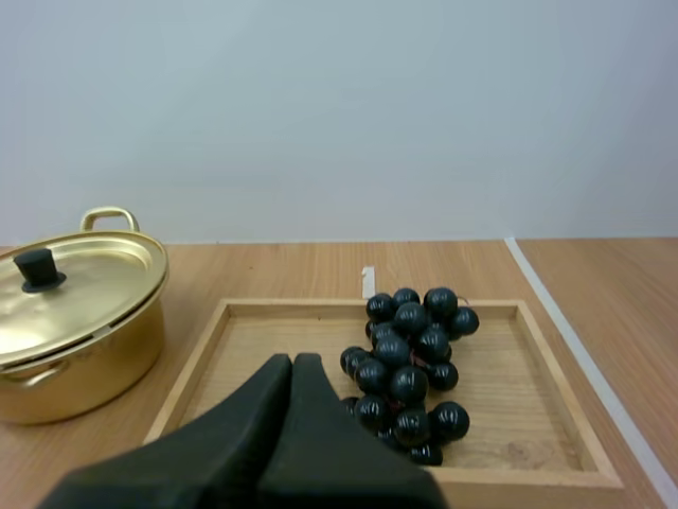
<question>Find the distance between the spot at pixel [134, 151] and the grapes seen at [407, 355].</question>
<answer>About 38.4 centimeters</answer>
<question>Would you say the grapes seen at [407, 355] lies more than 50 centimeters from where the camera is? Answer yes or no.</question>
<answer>No</answer>
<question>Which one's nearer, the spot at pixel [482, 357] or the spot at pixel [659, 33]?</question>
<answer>The spot at pixel [482, 357]</answer>
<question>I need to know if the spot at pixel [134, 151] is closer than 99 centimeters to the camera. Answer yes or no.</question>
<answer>Yes</answer>
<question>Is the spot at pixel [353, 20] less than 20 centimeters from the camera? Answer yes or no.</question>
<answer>No</answer>
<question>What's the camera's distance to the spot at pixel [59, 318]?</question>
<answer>About 26.9 centimeters</answer>
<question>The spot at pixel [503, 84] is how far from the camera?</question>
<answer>About 39.9 centimeters</answer>
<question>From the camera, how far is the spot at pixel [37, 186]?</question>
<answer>About 48.4 centimeters</answer>
